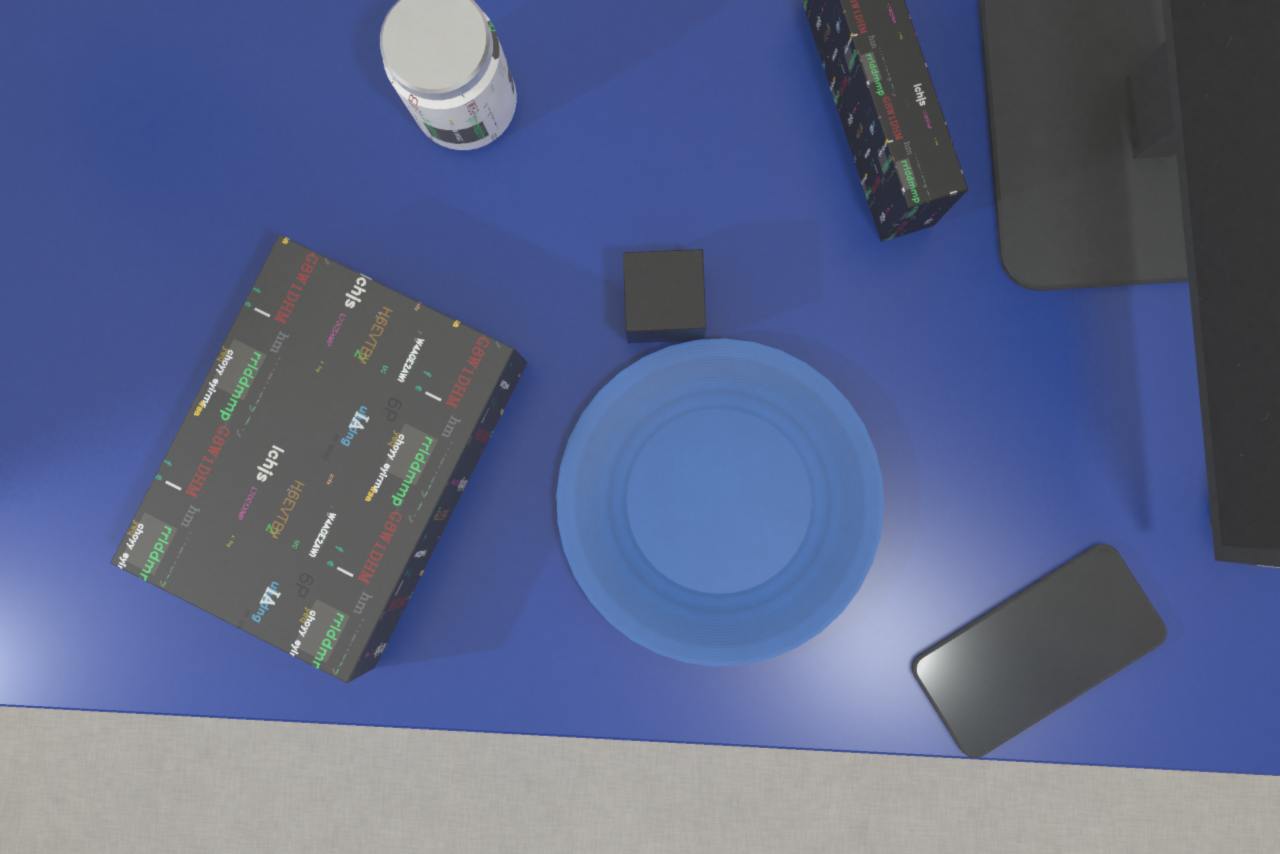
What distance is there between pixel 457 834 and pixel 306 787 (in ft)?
0.77

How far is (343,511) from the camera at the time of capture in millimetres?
685

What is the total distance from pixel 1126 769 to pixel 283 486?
1.41 metres

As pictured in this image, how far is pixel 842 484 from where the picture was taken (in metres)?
0.73

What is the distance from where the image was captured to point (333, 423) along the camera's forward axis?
689 millimetres

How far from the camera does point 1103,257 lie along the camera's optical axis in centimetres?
74.3

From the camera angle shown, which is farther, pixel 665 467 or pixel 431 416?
pixel 665 467

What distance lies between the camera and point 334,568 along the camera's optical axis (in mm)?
683

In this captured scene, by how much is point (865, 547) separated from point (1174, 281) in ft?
0.88

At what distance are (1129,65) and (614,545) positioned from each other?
465 mm

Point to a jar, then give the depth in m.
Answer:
(449, 70), 0.665 m

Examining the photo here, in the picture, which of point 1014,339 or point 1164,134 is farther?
point 1014,339

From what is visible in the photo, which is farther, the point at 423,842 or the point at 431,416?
the point at 423,842

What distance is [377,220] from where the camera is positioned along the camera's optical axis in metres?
0.77

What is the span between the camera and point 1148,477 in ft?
2.44

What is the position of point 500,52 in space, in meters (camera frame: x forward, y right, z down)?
(0.690, -0.085, -0.228)

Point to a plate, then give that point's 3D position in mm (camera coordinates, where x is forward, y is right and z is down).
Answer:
(720, 502), at (743, 53, 49)

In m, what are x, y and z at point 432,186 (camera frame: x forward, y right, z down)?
(0.767, -0.140, -0.163)

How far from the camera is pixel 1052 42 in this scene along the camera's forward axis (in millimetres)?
754
